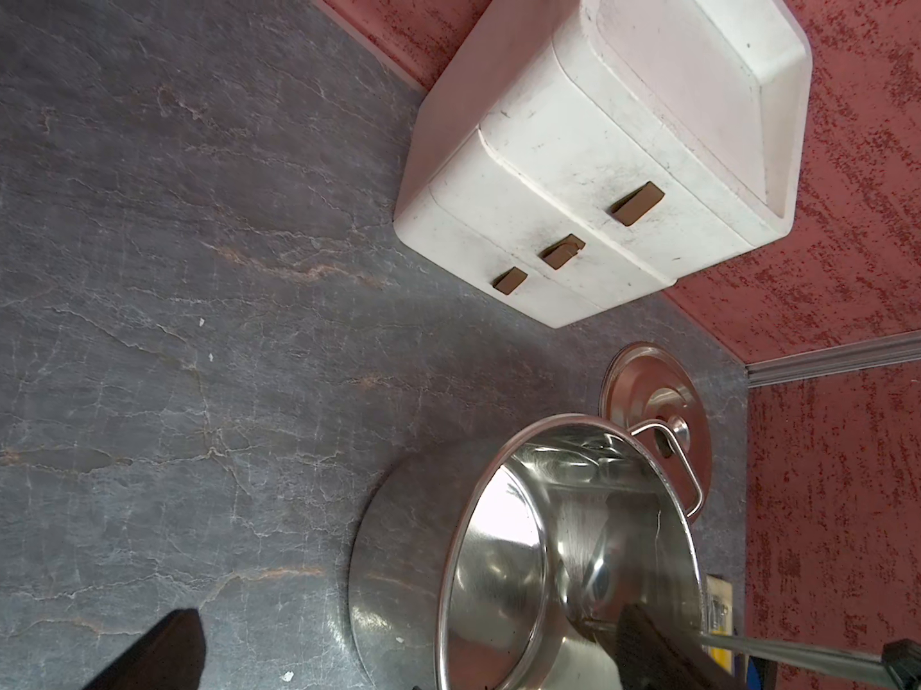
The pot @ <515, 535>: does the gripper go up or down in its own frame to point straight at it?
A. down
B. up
A. down
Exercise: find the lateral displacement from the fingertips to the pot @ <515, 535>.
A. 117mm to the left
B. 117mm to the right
B. 117mm to the right
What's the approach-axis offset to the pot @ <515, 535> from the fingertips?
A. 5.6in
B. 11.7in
B. 11.7in
